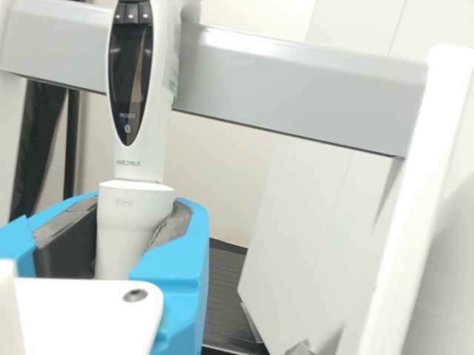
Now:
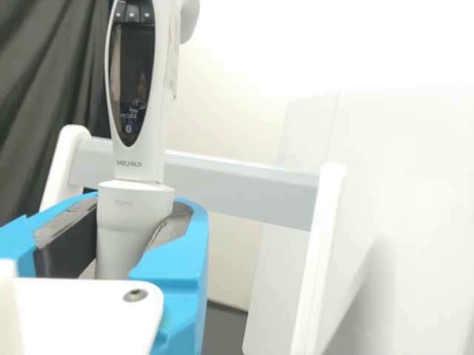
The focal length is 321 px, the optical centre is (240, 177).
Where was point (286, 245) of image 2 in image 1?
[310, 180]
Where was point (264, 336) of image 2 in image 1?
[273, 281]
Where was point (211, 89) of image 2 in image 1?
out of view
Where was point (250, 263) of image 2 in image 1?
[243, 200]
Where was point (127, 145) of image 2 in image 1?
moved
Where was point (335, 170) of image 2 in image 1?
[458, 57]
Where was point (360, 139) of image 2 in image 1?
[458, 26]
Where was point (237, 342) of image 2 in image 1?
[234, 282]
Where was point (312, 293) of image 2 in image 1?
[405, 250]
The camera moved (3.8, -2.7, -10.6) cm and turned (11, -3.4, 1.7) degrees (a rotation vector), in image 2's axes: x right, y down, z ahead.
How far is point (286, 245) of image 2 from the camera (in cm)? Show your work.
Same point in image 1: (310, 180)
Lens distortion: small
Without the rotation = (310, 180) rotated by (-11, 3.4, -1.7) degrees = (333, 241)
Disparity in x = 333 - 286 = 47 px
Pixels from centre = 333 - 240 = 93 px
Depth = (focal length · move right - pixels from centre · move ahead) / disparity = (321 · 3.8 - 93 · (-10.6)) / 47 = (1219.8 - (-985.8)) / 47 = 2205.6 / 47 = 46.9 cm
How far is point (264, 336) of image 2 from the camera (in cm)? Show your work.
Same point in image 1: (273, 281)
Lens distortion: small
Without the rotation = (273, 281) rotated by (-11, 3.4, -1.7) degrees = (301, 354)
Disparity in x = 301 - 264 = 37 px
Pixels from centre = 301 - 240 = 61 px
Depth = (focal length · move right - pixels from centre · move ahead) / disparity = (321 · 3.8 - 61 · (-10.6)) / 37 = (1219.8 - (-646.6)) / 37 = 1866.4 / 37 = 50.4 cm
